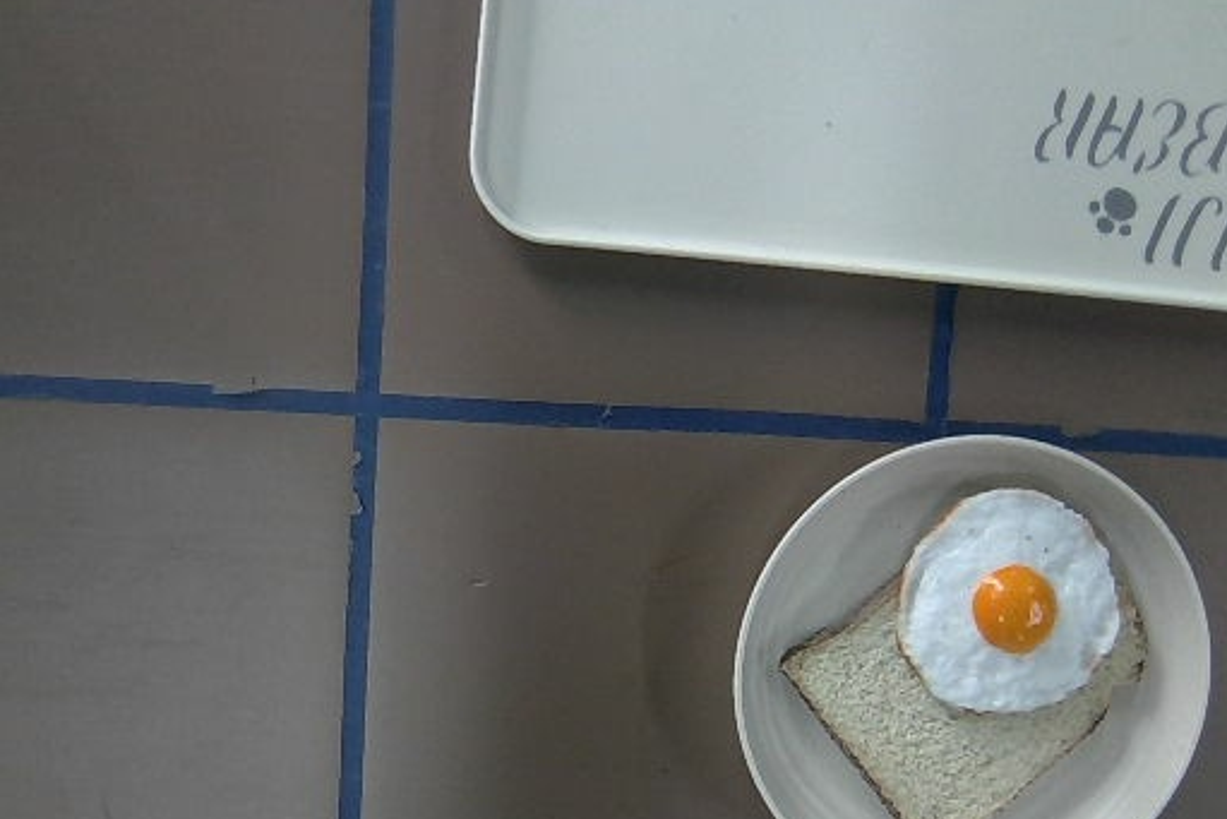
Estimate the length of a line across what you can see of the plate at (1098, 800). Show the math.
Real size ~ 19.9 cm
Opposite edges: (735, 673), (1208, 673)
Size in pixels = 1208 - 735 = 473 px
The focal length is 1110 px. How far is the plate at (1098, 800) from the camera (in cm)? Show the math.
Depth = focal length * real size / size in pixels = 1110 * 19.9 / 473 = 46.7 cm
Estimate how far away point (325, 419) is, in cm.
47.2
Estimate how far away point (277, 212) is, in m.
0.463
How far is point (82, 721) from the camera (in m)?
0.484
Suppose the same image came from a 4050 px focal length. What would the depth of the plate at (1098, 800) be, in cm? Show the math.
Depth = focal length * real size / size in pixels = 4050 * 19.9 / 473 = 170.4 cm
